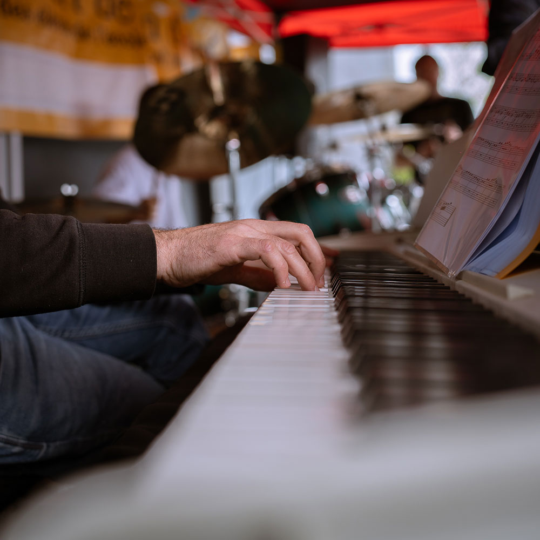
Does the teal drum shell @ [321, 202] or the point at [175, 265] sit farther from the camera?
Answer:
The teal drum shell @ [321, 202]
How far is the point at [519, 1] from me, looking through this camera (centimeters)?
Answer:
210 centimeters
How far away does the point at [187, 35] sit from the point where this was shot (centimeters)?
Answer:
347 centimeters
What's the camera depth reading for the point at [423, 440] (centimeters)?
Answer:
114 centimeters
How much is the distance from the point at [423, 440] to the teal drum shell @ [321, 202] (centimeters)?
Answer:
183 centimeters
